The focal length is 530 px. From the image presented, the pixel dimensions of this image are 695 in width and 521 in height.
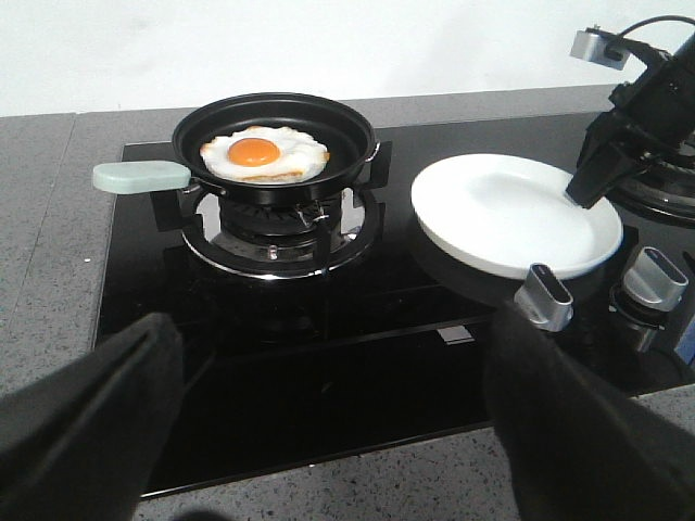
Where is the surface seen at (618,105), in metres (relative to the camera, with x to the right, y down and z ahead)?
(0.232, -0.114, 0.463)

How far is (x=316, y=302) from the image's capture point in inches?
16.10

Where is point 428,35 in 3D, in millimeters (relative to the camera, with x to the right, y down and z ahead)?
(105, -266, 705)

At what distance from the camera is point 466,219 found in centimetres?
49.4

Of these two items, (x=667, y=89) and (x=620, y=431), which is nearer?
(x=620, y=431)

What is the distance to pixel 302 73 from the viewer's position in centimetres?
68.9

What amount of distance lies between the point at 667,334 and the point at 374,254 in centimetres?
22.7

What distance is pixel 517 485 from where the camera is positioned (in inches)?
3.79

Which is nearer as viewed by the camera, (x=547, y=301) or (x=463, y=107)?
(x=547, y=301)

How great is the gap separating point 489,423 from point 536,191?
27.5 cm

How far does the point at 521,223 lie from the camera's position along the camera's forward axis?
0.493 m

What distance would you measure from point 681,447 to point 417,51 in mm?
702

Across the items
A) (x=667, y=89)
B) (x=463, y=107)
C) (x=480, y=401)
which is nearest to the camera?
(x=480, y=401)

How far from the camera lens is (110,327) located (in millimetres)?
382

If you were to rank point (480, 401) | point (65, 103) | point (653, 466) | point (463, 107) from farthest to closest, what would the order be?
1. point (463, 107)
2. point (65, 103)
3. point (480, 401)
4. point (653, 466)

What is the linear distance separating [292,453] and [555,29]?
2.248ft

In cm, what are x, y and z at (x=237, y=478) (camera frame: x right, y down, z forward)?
(-6.2, 13.3, 30.0)

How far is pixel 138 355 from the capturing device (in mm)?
90

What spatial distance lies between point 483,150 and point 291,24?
27.5 centimetres

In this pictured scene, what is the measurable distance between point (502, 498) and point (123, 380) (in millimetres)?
276

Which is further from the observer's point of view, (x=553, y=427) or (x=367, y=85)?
(x=367, y=85)

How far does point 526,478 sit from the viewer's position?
0.094 meters

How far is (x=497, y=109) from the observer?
72.0 cm
